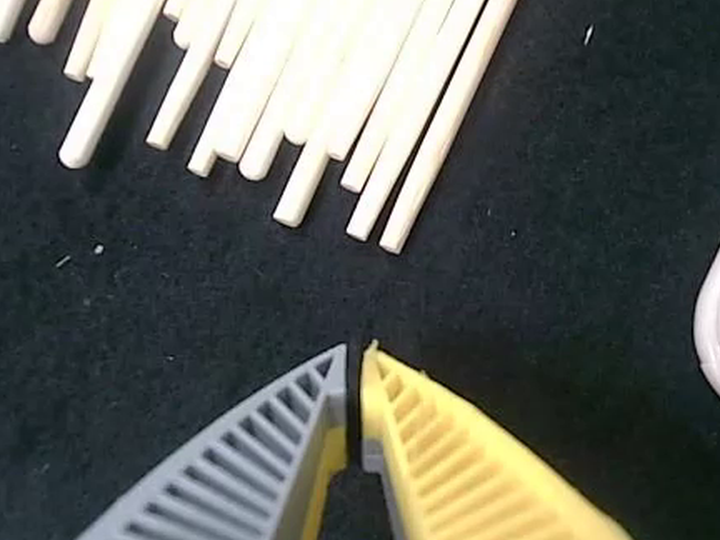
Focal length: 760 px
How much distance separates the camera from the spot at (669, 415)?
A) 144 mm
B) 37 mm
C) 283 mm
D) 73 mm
A)

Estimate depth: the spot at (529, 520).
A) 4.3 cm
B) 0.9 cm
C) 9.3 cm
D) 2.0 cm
C)

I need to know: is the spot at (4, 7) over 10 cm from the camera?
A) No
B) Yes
B)

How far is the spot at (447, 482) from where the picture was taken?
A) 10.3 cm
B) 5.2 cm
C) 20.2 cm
A)

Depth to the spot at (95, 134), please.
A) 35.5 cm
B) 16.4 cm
B)

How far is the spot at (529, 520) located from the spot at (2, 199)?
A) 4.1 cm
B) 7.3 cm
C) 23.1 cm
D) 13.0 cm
D)

